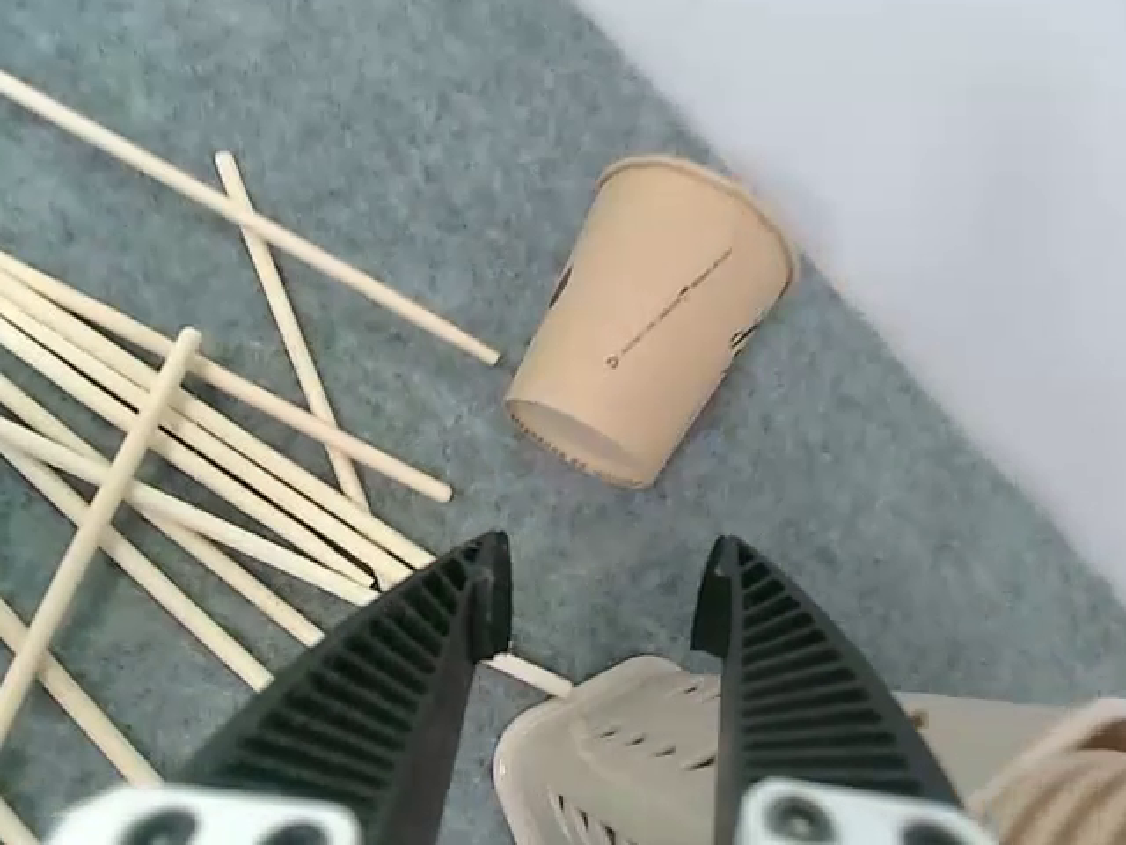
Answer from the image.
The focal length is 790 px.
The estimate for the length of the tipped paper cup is 10 cm.
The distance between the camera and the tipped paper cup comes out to 23 cm.
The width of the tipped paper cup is 6 cm.
